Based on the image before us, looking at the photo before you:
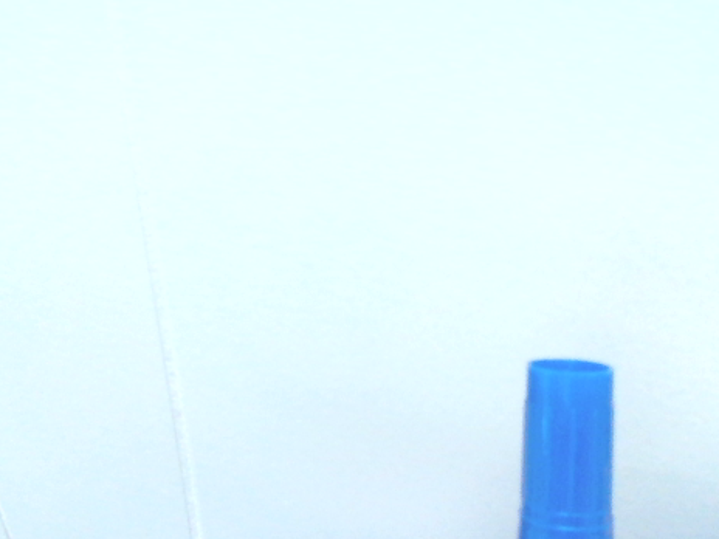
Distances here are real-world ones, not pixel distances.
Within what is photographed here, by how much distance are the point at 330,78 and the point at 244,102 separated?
30mm

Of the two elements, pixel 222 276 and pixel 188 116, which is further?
pixel 222 276

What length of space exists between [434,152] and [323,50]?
0.156 feet

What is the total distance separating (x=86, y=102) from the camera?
30.8 cm

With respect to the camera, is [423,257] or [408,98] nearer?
[408,98]

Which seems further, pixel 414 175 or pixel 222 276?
pixel 222 276

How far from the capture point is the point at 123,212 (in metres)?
0.330

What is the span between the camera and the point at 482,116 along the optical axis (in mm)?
288

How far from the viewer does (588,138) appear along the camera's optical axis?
28.7 centimetres

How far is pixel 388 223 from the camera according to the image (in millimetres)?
315

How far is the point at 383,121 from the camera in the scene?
295mm

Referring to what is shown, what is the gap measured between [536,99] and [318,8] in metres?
0.071

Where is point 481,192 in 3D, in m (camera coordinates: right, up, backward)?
(0.039, 0.025, -0.303)

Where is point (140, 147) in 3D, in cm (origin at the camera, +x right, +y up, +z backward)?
(-7.4, 4.1, -31.4)

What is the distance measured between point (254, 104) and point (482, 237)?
0.086 meters

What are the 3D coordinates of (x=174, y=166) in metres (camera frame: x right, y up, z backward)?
(-0.062, 0.035, -0.316)

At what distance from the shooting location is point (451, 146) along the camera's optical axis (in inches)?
11.64

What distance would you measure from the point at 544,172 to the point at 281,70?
8.8cm

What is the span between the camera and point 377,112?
0.293 meters

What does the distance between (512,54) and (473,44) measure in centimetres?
1.2

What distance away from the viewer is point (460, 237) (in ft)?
1.028
